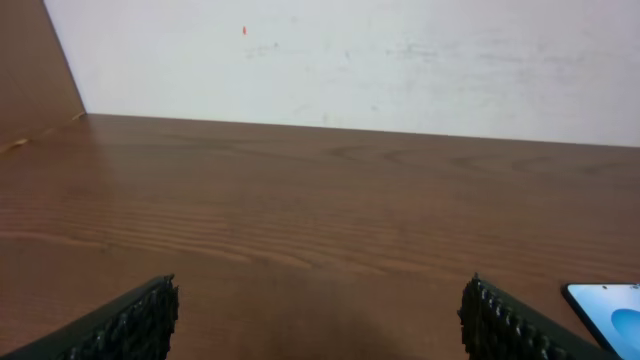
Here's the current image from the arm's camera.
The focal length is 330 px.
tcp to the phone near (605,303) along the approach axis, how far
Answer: 13.6 centimetres.
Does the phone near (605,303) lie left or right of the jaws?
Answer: Right.
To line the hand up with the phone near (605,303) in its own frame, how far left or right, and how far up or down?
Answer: Right by 24.9 centimetres / down by 15.0 centimetres.
